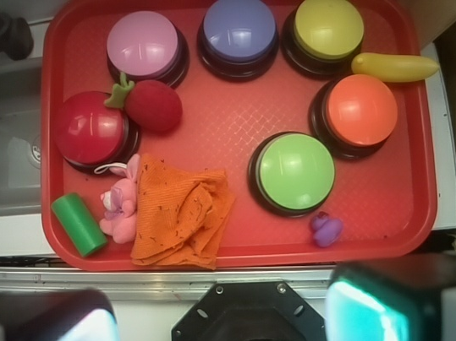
For the red tray at (238, 118) versus the crumpled orange woven cloth at (179, 211), the deeper object is the red tray.
The crumpled orange woven cloth at (179, 211) is roughly 8.8 cm across.
As the crow flies, the orange button at (361, 110) to the red tray at (238, 118) is 12.3 cm.
The distance from the camera to the orange button at (361, 110) is 27.0 cm.
